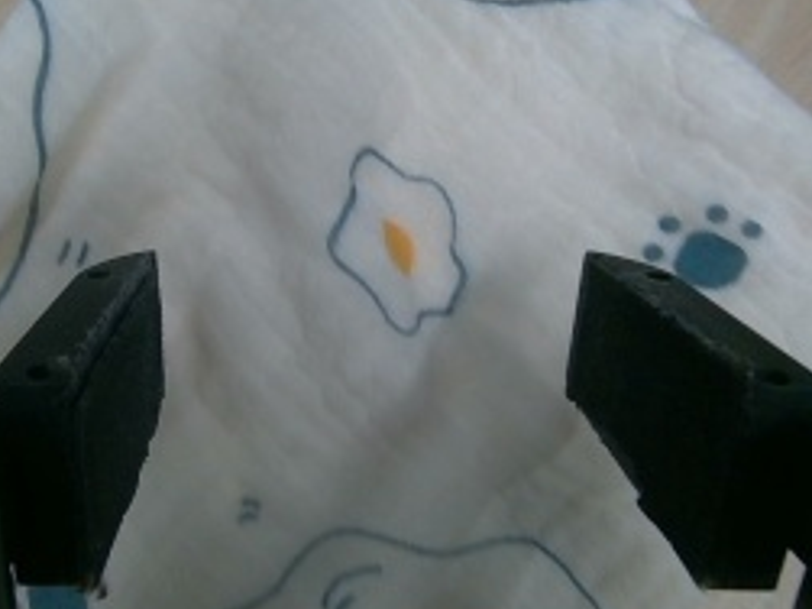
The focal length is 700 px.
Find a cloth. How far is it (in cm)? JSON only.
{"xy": [344, 82], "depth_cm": 13.5}
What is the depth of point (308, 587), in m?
0.12
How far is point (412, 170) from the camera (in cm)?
13.2
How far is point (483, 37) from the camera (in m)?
0.14
